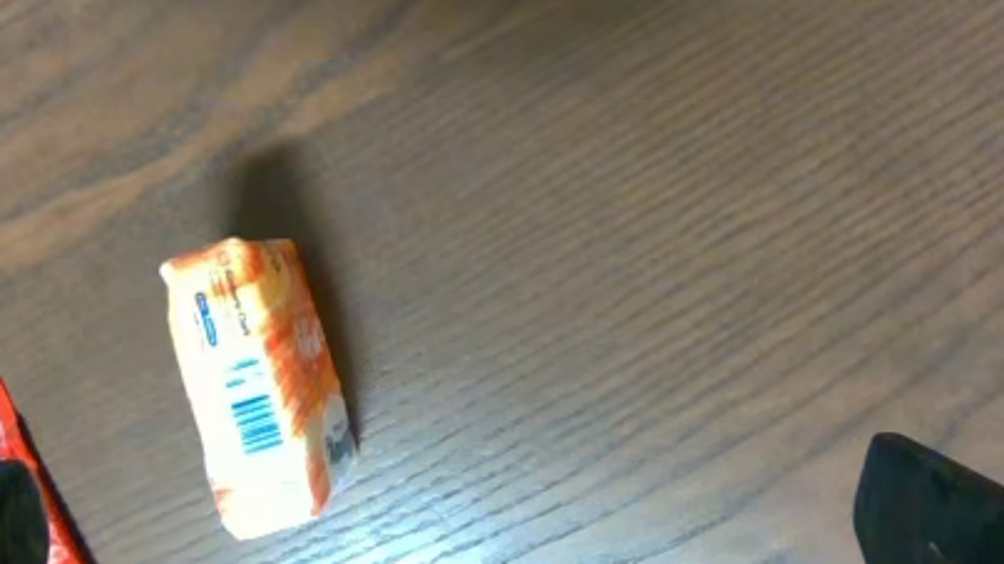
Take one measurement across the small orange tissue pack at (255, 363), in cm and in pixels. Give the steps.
Actual size: about 7.3 cm
Edges: (225, 243), (297, 522)
Apparent size = sqrt((297 - 225)^2 + (522 - 243)^2) = 288 px
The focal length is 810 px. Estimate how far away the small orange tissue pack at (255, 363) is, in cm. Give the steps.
Depth = focal length * actual size / apparent size = 810 * 7.3 / 288 = 20.5 cm
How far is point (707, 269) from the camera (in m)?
0.25
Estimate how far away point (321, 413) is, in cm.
22.4
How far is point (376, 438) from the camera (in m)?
0.25
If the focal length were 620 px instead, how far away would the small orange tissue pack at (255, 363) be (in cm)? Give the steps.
Depth = focal length * actual size / apparent size = 620 * 7.3 / 288 = 15.7 cm
